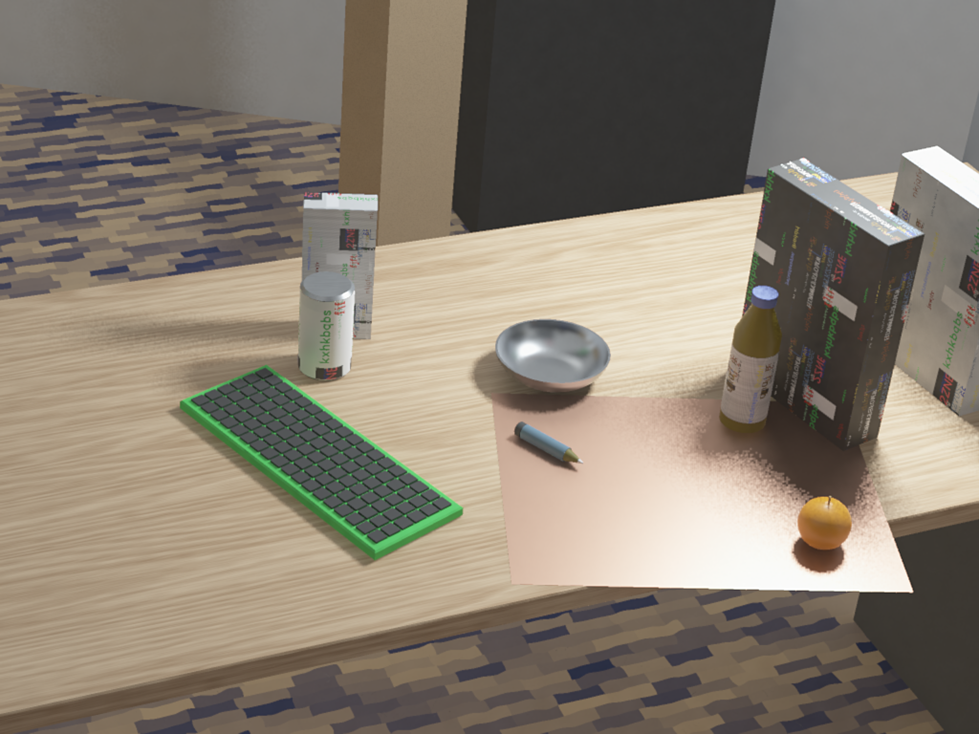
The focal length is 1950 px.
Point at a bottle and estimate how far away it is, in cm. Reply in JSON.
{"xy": [751, 364], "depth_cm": 232.2}
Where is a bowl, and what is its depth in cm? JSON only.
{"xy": [552, 355], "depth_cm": 248.0}
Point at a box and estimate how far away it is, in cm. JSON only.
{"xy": [343, 246], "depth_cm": 240.6}
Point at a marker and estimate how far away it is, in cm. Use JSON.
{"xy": [546, 442], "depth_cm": 230.2}
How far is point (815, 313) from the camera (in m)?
2.33
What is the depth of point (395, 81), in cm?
360.8
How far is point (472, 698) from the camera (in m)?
3.32
